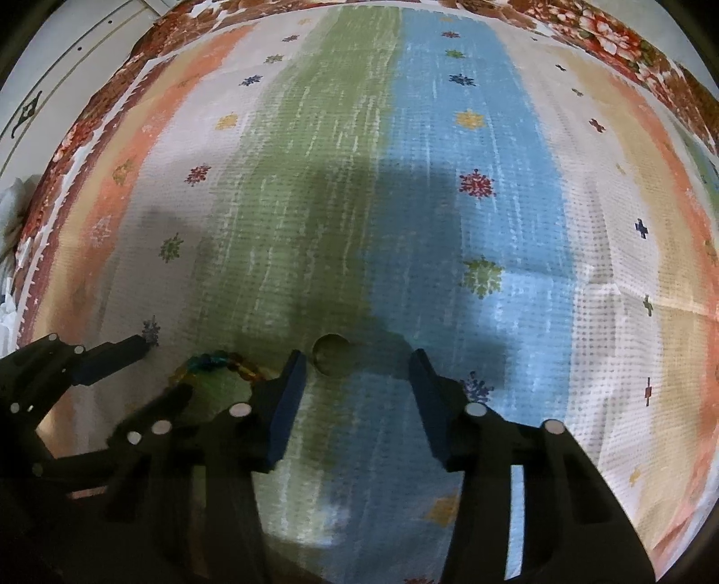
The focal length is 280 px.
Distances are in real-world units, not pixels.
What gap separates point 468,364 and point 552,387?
0.050 meters

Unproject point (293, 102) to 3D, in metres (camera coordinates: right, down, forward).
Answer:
(-0.053, -0.151, 0.179)

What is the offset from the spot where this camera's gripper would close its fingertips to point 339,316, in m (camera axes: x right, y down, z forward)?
(-0.011, -0.025, 0.002)

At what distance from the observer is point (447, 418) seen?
2.85 inches

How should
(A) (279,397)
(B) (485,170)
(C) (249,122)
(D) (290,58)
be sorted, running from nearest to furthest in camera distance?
(A) (279,397) < (B) (485,170) < (C) (249,122) < (D) (290,58)

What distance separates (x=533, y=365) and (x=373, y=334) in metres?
0.082

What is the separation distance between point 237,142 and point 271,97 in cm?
5.7

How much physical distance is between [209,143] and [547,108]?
0.945ft

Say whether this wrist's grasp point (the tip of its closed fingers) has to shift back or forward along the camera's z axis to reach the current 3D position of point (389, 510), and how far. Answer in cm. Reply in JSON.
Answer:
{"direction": "back", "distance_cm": 2.9}

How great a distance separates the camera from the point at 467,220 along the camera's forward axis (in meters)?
0.137

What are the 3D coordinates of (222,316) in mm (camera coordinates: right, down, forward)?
(-74, 14, 137)

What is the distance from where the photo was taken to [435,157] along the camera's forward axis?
0.494 feet

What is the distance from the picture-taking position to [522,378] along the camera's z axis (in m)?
0.112

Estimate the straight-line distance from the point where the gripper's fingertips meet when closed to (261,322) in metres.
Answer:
0.055

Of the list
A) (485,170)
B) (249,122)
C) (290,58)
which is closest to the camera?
(485,170)

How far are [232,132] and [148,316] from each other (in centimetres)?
15.3

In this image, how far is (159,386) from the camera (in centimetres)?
12.7

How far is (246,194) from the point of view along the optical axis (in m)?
0.157

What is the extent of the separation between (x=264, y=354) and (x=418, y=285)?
8.3 cm

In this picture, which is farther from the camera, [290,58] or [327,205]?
[290,58]

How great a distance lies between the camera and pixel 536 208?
0.439ft

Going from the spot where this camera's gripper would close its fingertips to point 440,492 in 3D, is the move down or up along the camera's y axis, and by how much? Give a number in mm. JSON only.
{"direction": "down", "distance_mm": 59}

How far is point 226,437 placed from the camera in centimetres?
6.4

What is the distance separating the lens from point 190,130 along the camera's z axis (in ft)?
0.616

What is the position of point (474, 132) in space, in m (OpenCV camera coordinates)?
(0.078, -0.107, 0.154)

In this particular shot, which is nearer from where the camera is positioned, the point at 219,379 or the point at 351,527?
the point at 351,527
